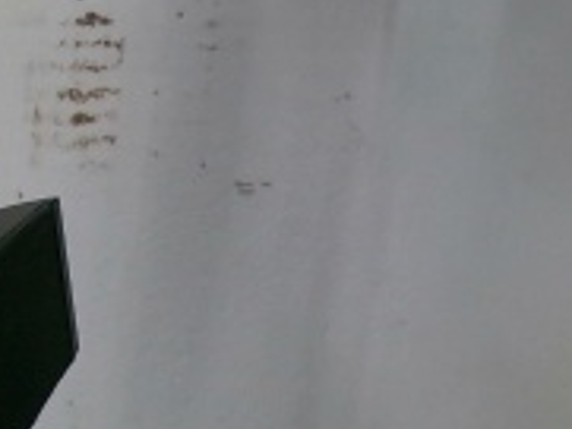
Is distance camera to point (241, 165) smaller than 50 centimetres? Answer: yes
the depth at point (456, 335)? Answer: approx. 29.6 centimetres
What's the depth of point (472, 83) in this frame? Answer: approx. 29.8 centimetres
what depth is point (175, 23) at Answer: approx. 31.2 centimetres
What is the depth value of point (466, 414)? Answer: approx. 29.5 centimetres
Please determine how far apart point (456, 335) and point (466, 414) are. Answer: approx. 3.5 centimetres
